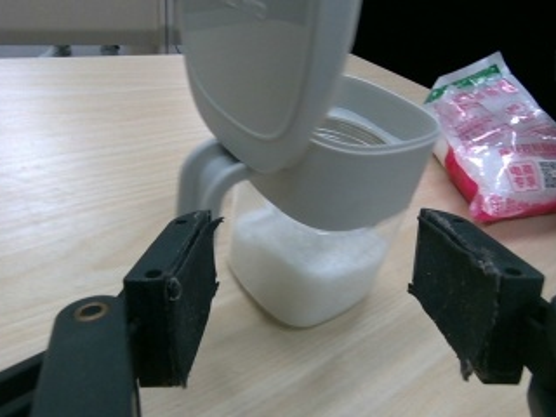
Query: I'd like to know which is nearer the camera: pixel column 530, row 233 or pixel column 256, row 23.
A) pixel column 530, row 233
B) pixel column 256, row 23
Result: B) pixel column 256, row 23
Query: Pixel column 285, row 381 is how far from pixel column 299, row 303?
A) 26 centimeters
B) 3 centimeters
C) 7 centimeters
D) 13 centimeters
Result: B) 3 centimeters
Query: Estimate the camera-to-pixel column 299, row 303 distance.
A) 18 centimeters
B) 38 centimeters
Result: A) 18 centimeters
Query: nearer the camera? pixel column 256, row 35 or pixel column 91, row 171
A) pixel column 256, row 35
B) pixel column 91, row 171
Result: A) pixel column 256, row 35
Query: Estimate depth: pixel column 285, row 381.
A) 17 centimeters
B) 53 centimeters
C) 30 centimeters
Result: A) 17 centimeters
